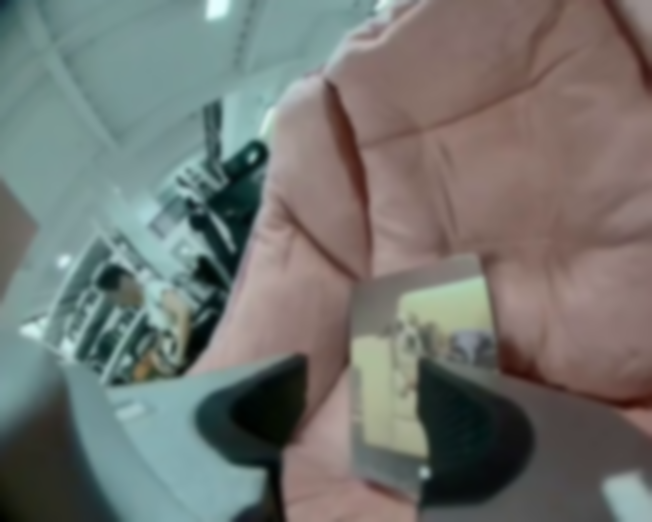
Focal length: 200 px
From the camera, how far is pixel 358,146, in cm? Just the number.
27.3
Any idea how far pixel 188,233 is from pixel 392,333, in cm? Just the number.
571.0
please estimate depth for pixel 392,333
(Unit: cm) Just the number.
19.6
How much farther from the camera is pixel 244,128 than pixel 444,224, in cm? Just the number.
355.2
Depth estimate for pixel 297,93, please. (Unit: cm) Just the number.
29.7
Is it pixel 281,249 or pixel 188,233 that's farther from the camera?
pixel 188,233
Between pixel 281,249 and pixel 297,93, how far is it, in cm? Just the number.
28.5
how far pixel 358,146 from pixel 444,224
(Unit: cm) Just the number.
17.8
